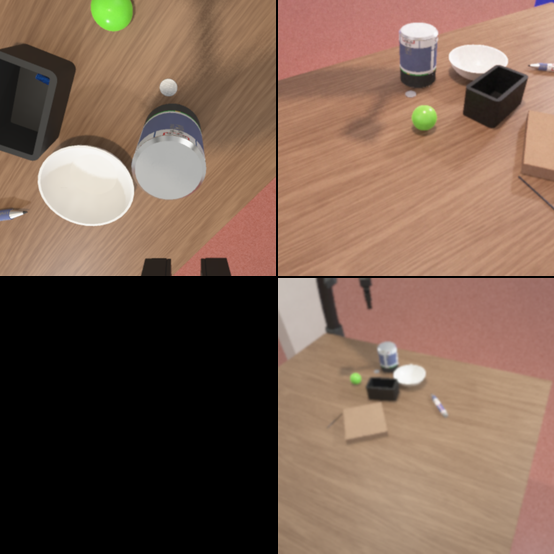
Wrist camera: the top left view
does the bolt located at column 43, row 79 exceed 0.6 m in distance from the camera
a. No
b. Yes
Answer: a. No
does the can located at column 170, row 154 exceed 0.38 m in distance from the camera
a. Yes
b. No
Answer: b. No
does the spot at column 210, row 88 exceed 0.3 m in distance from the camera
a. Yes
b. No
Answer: a. Yes
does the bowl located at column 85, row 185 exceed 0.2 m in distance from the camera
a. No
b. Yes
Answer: b. Yes
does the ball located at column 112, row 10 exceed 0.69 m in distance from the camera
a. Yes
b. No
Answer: b. No
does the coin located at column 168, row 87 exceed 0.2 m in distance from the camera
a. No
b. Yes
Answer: b. Yes
